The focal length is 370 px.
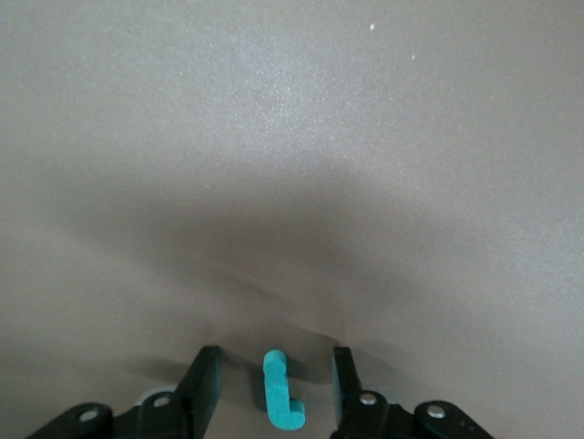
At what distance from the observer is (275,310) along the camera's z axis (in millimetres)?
151

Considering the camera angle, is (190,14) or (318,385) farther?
(318,385)

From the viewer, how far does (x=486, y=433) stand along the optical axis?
0.096 m

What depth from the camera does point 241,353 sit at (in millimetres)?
153

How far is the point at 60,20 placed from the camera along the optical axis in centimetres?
13.1

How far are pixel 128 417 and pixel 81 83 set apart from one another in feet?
0.378

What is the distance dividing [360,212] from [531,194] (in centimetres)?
7.0

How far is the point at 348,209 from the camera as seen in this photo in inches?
5.72

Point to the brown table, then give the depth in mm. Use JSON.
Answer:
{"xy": [296, 136], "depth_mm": 140}

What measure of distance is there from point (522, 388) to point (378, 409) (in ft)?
0.312

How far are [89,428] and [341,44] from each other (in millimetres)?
145

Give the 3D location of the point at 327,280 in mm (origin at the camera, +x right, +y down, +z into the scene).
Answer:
(14, 25, 150)

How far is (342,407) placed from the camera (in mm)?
121

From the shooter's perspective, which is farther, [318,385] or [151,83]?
[318,385]

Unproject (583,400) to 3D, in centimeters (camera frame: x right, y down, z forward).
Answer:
(13.2, 8.1, 16.3)

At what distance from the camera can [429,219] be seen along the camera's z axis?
0.482ft

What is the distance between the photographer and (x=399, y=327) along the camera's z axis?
154 mm
